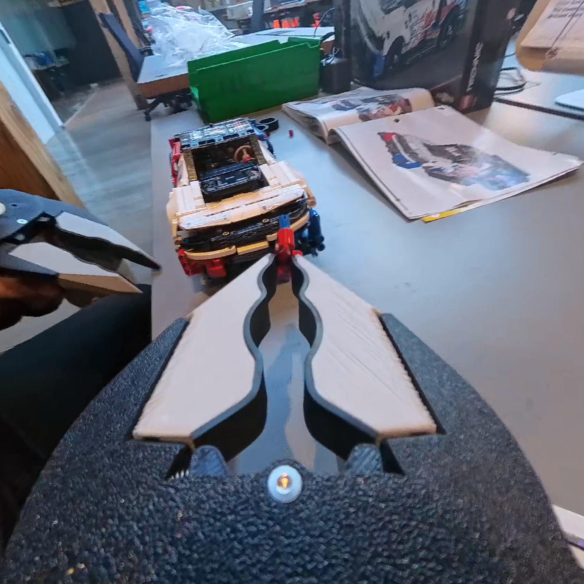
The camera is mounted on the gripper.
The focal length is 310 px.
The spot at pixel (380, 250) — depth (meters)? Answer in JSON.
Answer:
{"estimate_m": 0.283}
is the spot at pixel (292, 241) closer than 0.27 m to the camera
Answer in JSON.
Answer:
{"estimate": true}
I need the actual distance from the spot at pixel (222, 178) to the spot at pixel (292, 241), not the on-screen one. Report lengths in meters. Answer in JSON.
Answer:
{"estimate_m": 0.162}
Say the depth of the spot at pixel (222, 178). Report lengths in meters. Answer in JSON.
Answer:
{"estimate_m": 0.268}
